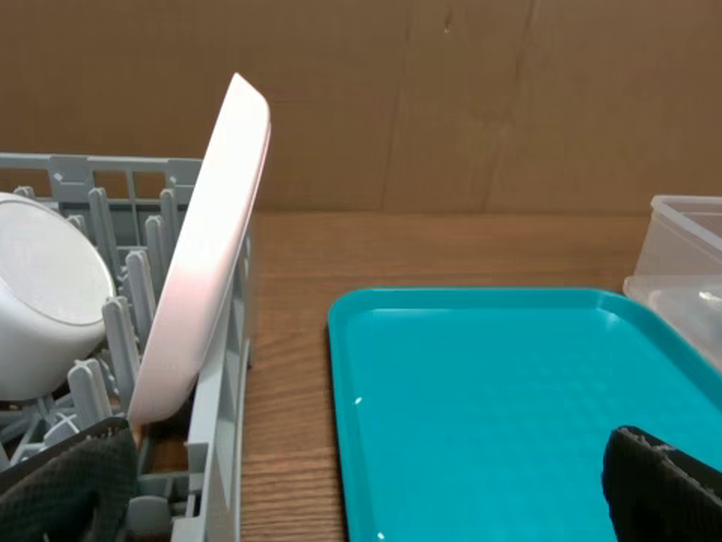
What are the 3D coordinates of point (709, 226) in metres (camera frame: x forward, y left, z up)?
(0.476, -0.349, 0.044)

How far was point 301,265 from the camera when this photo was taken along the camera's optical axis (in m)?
0.500

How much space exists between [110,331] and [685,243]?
0.442 metres

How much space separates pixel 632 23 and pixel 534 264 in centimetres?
31.3

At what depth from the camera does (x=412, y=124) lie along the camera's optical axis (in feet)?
1.908

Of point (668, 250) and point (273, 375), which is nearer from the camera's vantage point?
point (273, 375)

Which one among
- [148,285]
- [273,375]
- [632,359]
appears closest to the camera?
[148,285]

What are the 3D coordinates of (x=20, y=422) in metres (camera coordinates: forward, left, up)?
(0.276, 0.191, -0.085)

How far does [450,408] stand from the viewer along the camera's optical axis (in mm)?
338

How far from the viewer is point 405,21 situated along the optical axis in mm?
521

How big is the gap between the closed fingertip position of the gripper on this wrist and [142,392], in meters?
0.135

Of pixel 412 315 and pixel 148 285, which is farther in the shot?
pixel 412 315

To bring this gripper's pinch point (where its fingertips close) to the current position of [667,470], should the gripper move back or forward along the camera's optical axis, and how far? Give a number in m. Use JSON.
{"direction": "back", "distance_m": 0.020}

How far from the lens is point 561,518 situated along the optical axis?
0.270m

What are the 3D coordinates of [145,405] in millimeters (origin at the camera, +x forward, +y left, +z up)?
(200, 88, -55)

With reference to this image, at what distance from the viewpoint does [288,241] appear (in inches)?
21.33

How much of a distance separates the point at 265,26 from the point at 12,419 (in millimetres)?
413

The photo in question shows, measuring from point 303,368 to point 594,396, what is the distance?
219 millimetres

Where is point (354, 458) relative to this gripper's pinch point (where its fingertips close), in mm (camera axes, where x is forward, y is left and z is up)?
(191, 5, -76)

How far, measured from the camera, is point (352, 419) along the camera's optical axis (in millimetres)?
317

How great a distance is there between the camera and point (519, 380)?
369 mm

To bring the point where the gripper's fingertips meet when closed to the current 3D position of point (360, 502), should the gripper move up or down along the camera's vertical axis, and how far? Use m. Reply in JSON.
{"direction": "down", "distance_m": 0.090}

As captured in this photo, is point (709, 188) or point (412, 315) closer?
point (412, 315)

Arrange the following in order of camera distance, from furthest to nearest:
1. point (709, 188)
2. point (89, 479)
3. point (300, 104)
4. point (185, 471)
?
point (709, 188) → point (300, 104) → point (185, 471) → point (89, 479)

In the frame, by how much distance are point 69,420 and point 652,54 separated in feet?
2.303

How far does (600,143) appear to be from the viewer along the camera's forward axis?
644mm

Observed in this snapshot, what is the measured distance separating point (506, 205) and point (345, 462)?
1.596ft
